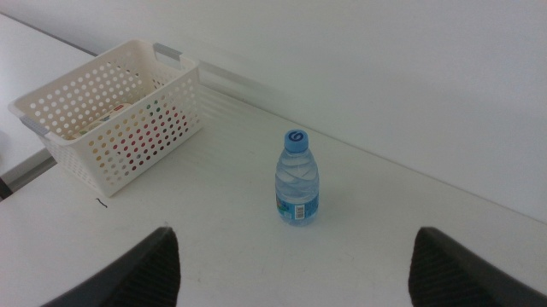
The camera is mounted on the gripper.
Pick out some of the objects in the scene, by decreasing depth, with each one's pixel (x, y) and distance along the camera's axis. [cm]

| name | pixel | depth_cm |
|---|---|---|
| white plastic basket | [161, 84] | 79.4 |
| blue plastic water bottle | [297, 182] | 52.6 |

